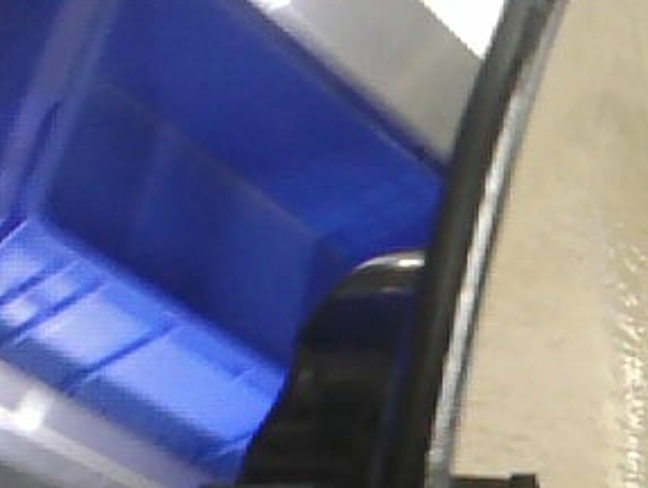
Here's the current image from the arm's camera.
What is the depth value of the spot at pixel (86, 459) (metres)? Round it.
Approx. 0.87 metres.

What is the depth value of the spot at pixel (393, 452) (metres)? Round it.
Approx. 0.09 metres.

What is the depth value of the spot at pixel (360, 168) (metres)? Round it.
Approx. 1.04 metres.

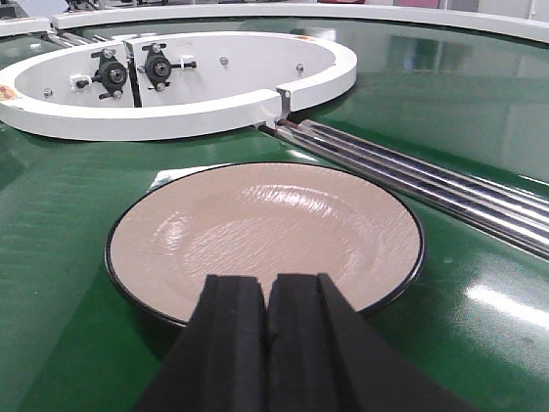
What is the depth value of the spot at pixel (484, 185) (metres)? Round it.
Approx. 0.50 metres.

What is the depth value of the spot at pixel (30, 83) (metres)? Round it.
Approx. 0.84 metres.

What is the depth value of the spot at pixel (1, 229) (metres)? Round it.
Approx. 0.44 metres.

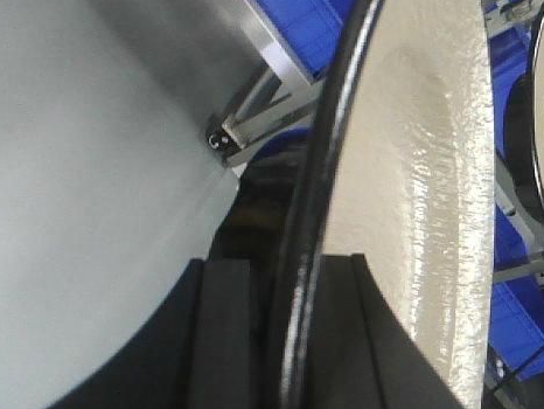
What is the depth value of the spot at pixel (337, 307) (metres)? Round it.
Approx. 0.10 metres.

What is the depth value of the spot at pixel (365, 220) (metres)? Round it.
Approx. 0.19 metres.

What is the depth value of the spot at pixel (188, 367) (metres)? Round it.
Approx. 0.08 metres.

